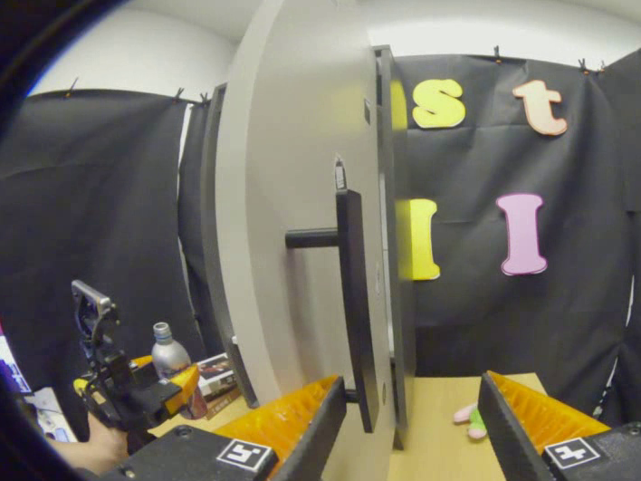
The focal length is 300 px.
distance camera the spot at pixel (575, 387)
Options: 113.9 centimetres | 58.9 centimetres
58.9 centimetres

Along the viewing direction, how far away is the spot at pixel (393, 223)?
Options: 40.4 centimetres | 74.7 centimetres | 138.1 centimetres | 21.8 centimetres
40.4 centimetres

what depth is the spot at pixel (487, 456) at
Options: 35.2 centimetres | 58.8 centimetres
35.2 centimetres

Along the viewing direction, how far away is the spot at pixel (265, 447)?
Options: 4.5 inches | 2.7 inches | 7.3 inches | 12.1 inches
2.7 inches

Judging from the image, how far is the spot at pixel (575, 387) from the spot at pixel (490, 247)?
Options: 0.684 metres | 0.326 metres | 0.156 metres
0.684 metres

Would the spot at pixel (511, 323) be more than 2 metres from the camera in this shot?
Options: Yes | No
No

